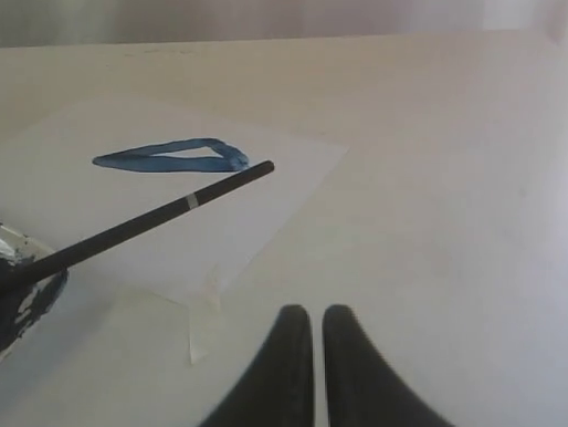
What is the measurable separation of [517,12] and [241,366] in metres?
0.66

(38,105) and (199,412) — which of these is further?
(38,105)

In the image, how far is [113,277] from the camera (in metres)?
0.37

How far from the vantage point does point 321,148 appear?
0.48 metres

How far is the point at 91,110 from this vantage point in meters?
0.58

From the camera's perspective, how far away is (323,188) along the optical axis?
0.43 metres

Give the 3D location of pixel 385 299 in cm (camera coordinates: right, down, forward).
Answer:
(6.2, 5.3, 33.4)

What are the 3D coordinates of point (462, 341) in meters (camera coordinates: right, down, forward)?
(0.100, 0.072, 0.305)

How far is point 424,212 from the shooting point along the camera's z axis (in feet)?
1.31

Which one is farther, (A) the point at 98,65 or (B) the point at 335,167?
(A) the point at 98,65

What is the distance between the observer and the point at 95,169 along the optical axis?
1.570 ft

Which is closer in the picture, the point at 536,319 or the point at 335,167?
the point at 536,319

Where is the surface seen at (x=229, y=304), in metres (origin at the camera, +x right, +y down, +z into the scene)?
(-0.034, 0.057, 0.341)

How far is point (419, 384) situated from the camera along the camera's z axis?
0.29 metres

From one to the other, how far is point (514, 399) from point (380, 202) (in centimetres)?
17.6

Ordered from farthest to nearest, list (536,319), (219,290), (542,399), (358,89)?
1. (358,89)
2. (219,290)
3. (536,319)
4. (542,399)

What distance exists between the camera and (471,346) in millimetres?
302

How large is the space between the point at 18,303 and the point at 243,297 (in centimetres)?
13.4

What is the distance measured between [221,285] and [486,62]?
0.43 meters

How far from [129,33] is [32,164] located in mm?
389

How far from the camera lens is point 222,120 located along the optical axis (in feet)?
1.76

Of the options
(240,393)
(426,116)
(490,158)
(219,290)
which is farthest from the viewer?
(426,116)

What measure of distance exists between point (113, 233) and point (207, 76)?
0.34m
